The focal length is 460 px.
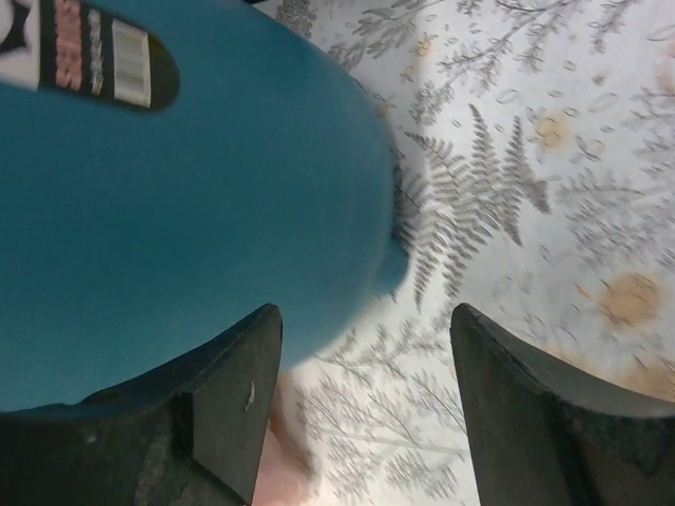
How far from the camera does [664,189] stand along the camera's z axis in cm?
16.5

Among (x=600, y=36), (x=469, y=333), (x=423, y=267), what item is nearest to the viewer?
(x=469, y=333)

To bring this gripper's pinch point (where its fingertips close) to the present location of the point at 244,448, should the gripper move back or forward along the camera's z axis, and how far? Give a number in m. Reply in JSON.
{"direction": "back", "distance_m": 0.043}

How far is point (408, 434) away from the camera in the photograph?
0.25m

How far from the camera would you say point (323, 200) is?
19.3 centimetres

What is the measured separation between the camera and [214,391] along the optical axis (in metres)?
0.09

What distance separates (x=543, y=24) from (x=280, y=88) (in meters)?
0.13

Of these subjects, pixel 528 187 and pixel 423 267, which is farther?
pixel 423 267

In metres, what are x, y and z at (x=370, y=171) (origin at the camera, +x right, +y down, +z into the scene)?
(0.016, -0.039, 0.219)

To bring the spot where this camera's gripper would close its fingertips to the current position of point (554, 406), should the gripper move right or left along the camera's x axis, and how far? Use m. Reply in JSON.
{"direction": "right", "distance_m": 0.024}

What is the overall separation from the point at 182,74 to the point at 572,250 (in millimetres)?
166

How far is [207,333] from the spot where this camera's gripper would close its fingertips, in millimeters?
57

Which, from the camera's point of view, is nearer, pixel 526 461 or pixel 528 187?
pixel 526 461

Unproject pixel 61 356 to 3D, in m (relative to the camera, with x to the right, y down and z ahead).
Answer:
(-0.077, 0.029, 0.132)

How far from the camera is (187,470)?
2.92 inches

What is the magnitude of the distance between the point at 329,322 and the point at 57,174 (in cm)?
12.9

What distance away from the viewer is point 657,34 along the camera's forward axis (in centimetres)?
17.0

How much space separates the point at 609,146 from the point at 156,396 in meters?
0.19

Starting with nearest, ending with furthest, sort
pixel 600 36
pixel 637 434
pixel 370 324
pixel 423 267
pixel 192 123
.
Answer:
1. pixel 637 434
2. pixel 192 123
3. pixel 600 36
4. pixel 423 267
5. pixel 370 324

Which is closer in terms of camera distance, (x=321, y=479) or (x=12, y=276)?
(x=12, y=276)

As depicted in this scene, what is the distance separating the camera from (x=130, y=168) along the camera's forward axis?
0.14 meters

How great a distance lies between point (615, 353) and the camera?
17.4 centimetres

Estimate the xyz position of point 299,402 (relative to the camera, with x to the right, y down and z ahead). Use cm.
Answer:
(-2.6, 10.4, 31.8)

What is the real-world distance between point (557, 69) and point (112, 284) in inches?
7.81

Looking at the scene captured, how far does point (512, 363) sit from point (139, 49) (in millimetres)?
138

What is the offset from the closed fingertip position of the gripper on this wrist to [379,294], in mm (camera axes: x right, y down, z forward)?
(15, 4, 116)

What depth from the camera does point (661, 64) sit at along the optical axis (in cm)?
16.8
